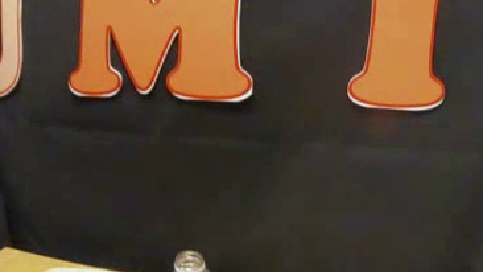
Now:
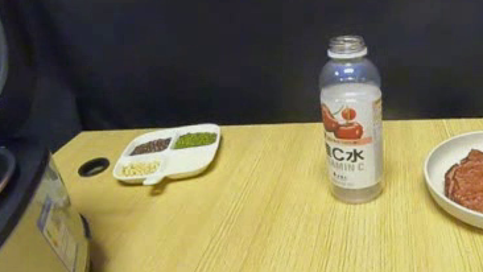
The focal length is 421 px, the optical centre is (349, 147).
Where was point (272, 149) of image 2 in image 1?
out of view
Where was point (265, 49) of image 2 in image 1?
[155, 213]
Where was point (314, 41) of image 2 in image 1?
[194, 213]
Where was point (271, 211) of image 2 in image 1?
out of view
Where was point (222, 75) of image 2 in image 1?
[120, 227]
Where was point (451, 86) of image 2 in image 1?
[309, 260]
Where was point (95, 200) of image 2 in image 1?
out of view
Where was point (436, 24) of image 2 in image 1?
[295, 210]
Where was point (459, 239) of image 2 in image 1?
out of view
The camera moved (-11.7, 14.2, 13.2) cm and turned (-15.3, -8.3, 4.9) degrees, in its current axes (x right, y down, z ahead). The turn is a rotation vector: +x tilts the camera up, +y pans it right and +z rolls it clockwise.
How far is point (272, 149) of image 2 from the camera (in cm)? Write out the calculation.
In image 1: out of view, so can't triangulate
Depth ~ 60.8 cm
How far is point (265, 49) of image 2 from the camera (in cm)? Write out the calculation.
In image 1: (155, 213)
Lens distortion: too large to triangulate
Depth ~ 65.1 cm
